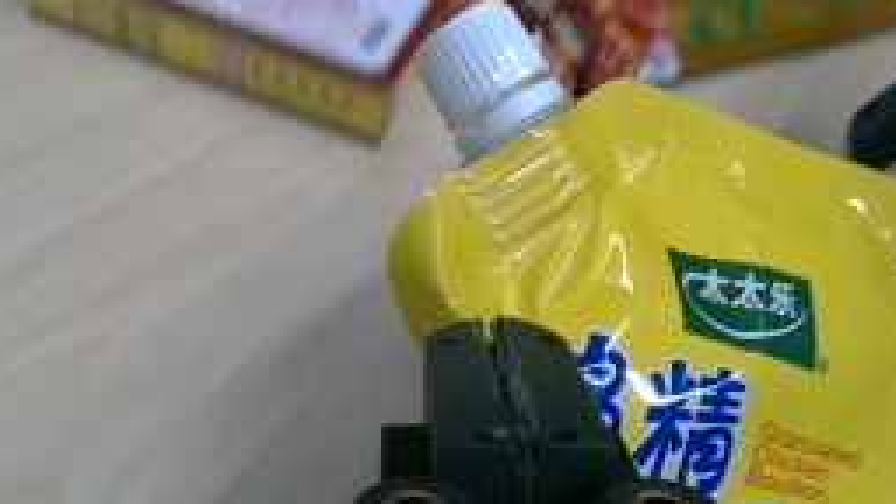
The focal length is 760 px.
the white cap width across	2.1 cm
the white cap depth (from camera)	13.9 cm
